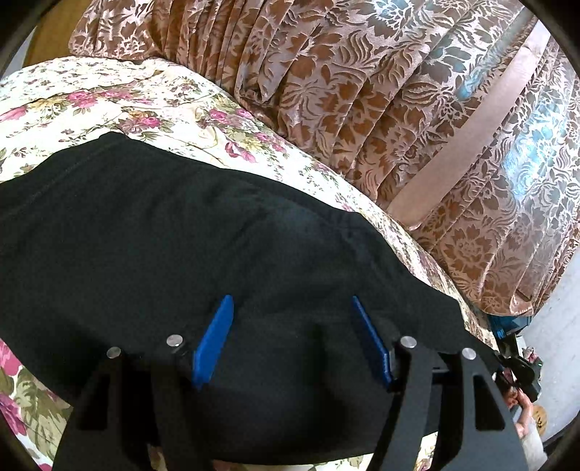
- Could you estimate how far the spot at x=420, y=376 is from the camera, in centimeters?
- 5.5 centimeters.
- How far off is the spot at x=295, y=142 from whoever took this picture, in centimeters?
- 50.6 centimeters.
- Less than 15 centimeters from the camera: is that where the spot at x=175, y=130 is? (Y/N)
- N.
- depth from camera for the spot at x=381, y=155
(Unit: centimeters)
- 48.9 centimeters.
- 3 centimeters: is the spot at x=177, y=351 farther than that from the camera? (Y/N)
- Y.
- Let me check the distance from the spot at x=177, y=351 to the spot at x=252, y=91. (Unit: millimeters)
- 523 millimeters.
